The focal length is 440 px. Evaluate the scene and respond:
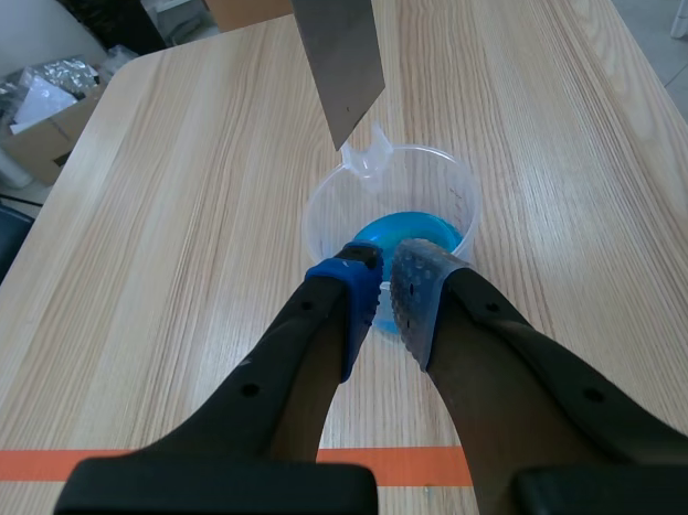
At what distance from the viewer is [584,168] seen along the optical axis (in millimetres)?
308

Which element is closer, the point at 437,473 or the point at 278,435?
the point at 278,435

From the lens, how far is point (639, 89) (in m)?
0.336

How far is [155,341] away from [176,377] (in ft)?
0.132

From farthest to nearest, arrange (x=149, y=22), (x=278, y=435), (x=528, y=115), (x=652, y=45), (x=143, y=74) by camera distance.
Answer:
1. (x=149, y=22)
2. (x=652, y=45)
3. (x=143, y=74)
4. (x=528, y=115)
5. (x=278, y=435)

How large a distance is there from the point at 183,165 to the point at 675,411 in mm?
435

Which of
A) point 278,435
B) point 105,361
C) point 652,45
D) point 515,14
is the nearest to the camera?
point 278,435

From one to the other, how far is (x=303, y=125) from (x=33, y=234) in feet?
0.990

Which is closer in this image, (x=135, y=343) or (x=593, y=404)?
(x=593, y=404)

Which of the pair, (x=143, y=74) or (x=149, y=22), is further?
(x=149, y=22)

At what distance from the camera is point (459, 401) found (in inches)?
3.78

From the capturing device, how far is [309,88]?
0.459 metres

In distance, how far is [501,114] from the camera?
0.361m

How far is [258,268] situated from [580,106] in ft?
0.933

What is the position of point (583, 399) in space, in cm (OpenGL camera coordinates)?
(3.6, -2.1, -6.4)

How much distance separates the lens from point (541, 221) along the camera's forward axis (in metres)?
0.294

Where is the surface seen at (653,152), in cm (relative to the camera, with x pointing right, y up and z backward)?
(21.6, 7.3, -30.1)

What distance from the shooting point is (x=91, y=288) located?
0.377m

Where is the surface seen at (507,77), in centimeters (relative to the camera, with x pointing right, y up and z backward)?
(14.5, 16.0, -38.5)

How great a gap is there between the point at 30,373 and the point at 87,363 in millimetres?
54

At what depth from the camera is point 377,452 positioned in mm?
238

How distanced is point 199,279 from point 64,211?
8.60 inches

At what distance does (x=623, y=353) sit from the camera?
23.3cm
